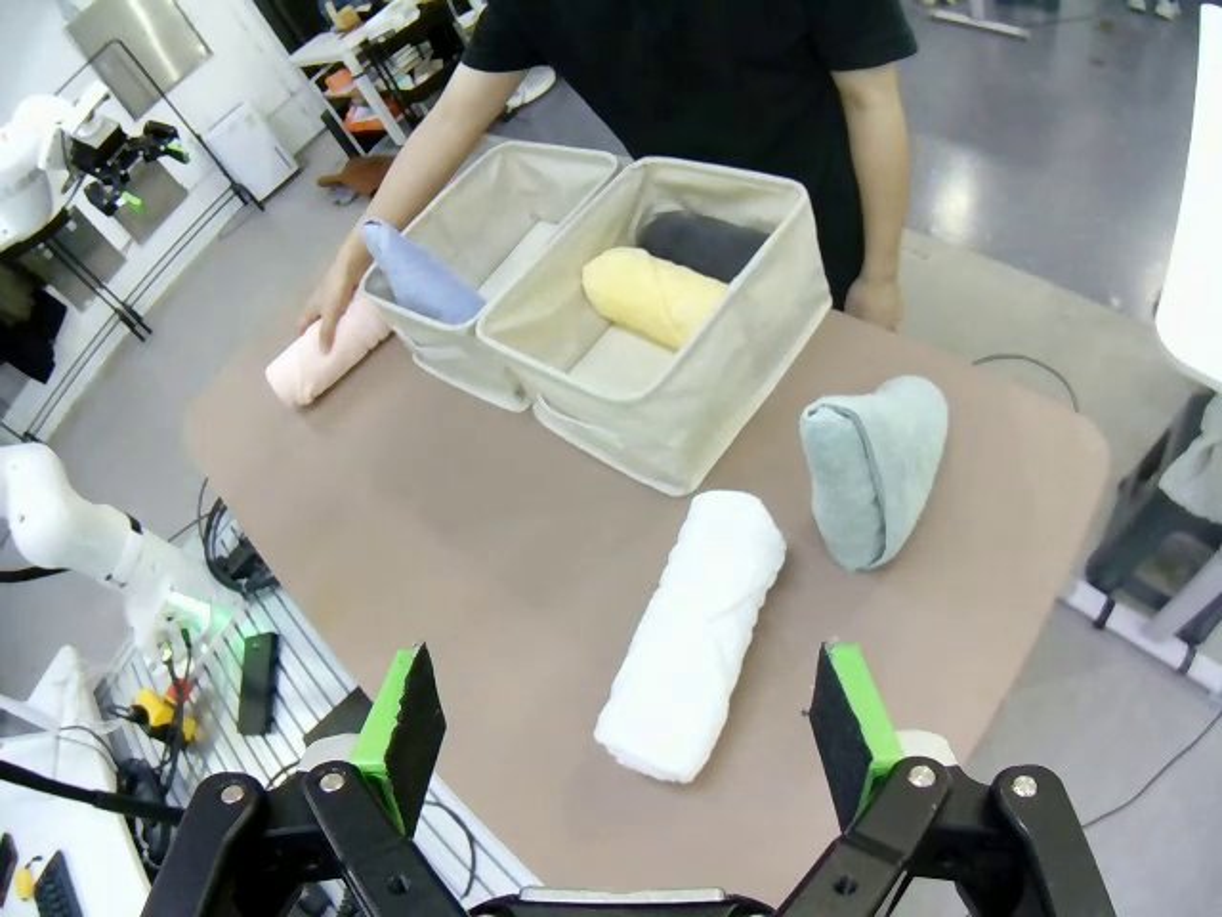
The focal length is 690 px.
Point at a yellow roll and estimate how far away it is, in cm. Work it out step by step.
Pixel: (638, 291)
Opposite edges: (634, 329), (663, 260)
Size in the image = sqrt((663 - 634)**2 + (329 - 260)**2) = 75 px
Actual size ~ 7.8 cm
Depth = focal length * actual size / size in the image = 690 * 7.8 / 75 = 71.8 cm
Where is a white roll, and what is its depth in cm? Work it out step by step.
Pixel: (663, 715)
Opposite edges: (639, 770), (757, 500)
Size in the image = sqrt((757 - 639)**2 + (770 - 500)**2) = 295 px
Actual size ~ 21.7 cm
Depth = focal length * actual size / size in the image = 690 * 21.7 / 295 = 50.8 cm
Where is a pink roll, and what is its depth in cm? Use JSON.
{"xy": [302, 371], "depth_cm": 85.9}
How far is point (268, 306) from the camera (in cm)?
285.6
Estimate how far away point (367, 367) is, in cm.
90.2
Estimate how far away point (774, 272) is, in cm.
57.3
